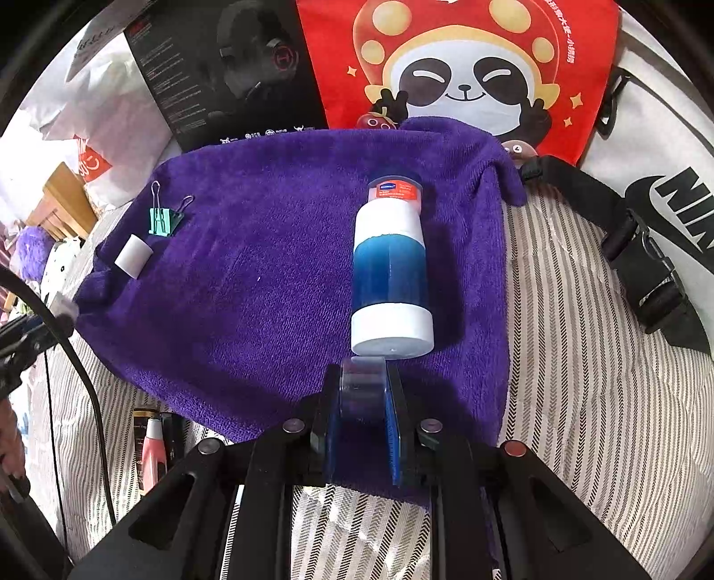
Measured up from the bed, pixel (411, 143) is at 3.4 cm.
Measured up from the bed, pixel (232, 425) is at 3.6 cm.
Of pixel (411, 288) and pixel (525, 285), pixel (411, 288) is higher.
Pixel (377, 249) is 3.9 cm above the bed.
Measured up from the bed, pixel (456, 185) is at 1.5 cm.
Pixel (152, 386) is 3.7 cm above the bed.
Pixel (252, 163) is 2.0 cm above the bed.
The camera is 13.5 cm above the bed.
